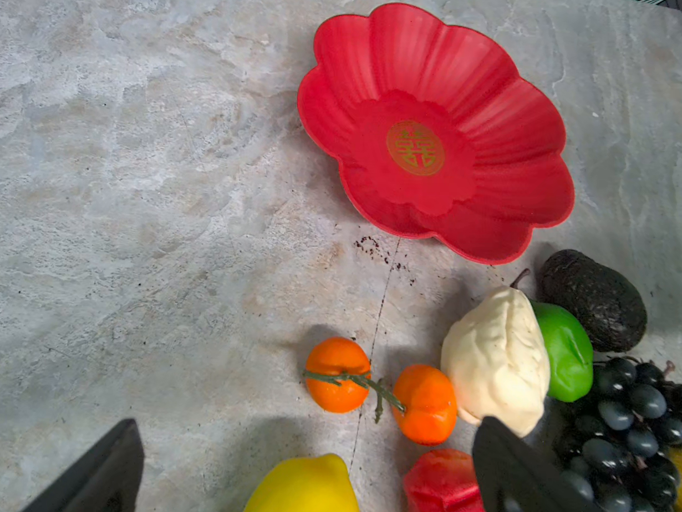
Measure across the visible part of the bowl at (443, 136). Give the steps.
Actual size: about 24.3 cm
Edge pixels: (300, 86), (569, 174)
Size in the image = sqrt((569 - 300)^2 + (174 - 86)^2) = 283 px
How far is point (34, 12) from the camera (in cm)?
33.0
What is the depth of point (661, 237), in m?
0.392
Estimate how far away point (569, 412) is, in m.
0.275
